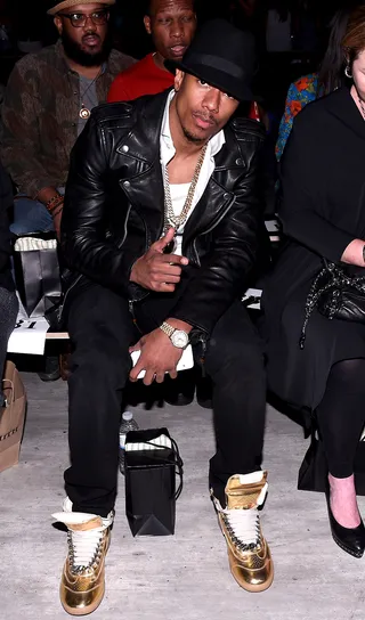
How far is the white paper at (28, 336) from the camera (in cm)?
377.9
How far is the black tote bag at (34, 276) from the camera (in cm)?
395.5
